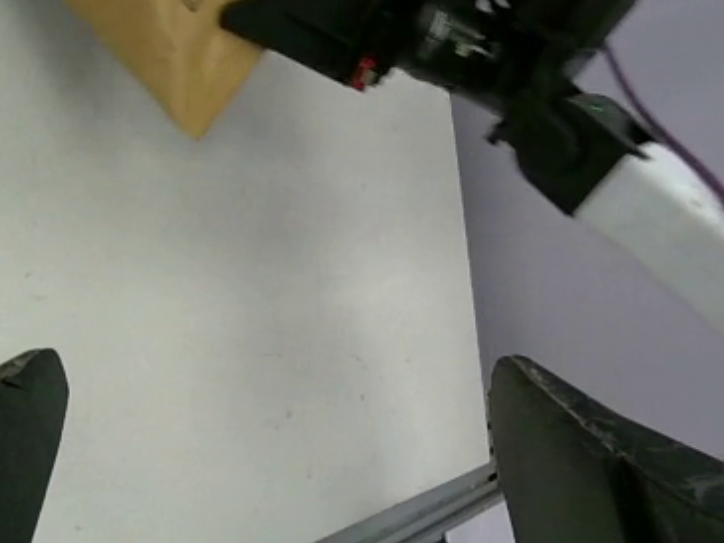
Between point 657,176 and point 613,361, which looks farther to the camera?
point 613,361

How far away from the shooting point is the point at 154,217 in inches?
20.85

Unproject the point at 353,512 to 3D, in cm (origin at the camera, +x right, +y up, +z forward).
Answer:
(-0.8, -20.8, 67.3)

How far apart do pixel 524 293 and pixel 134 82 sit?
54.2cm

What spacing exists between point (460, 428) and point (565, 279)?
207 millimetres

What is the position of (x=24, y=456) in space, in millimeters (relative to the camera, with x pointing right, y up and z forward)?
(-57, -31, 128)

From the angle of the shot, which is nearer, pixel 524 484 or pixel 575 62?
pixel 524 484

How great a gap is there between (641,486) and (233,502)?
51.1cm

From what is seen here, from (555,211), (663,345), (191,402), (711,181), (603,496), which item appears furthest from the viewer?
(555,211)

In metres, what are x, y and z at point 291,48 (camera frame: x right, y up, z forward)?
(-0.043, 0.135, 0.474)

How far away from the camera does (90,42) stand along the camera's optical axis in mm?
502

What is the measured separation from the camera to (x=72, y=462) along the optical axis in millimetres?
457

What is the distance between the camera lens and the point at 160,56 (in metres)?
0.445

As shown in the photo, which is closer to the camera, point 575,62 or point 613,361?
point 575,62

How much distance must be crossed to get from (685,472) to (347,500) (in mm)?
604

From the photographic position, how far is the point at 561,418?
0.110 meters

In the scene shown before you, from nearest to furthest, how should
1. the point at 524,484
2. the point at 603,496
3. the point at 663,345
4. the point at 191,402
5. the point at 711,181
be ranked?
the point at 603,496
the point at 524,484
the point at 711,181
the point at 191,402
the point at 663,345

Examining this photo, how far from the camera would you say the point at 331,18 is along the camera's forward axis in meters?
0.471

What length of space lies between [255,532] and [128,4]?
37.6cm

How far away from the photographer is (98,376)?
47.8 cm

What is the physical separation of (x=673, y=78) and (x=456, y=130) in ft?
0.803

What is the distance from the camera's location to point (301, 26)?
18.51 inches

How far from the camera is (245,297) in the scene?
0.594 m
